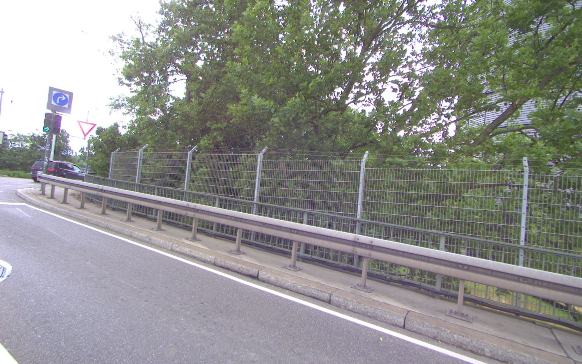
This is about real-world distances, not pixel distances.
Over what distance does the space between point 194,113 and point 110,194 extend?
4500mm

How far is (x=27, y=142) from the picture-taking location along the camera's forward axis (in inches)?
1799

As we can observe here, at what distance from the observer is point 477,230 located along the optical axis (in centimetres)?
548

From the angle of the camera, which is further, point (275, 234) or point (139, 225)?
point (139, 225)

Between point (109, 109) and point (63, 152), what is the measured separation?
33.2 metres

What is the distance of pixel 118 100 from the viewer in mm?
19330

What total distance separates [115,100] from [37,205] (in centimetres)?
1149

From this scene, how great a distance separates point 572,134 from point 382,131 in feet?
12.2

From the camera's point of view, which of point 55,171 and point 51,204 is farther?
point 55,171

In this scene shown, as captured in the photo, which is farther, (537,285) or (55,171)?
(55,171)

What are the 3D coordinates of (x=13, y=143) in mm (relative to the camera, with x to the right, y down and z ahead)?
(-42642, -6938, 45786)

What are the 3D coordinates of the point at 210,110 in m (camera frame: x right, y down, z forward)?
(-3.25, -3.03, 11.87)

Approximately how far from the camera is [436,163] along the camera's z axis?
6537mm

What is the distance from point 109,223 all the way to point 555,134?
10.3 m

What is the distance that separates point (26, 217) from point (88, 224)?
4.56ft

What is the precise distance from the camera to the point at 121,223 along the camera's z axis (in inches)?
303

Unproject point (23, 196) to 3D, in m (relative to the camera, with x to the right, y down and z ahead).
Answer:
(-10.14, 0.24, 11.28)

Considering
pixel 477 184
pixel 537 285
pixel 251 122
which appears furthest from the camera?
pixel 251 122

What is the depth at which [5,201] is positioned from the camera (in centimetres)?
1005

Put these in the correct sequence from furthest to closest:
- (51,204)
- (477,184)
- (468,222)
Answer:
(51,204) > (468,222) > (477,184)

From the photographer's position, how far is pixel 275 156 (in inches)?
396

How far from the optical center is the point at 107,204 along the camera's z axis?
8983 mm

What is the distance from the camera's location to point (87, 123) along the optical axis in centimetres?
1467
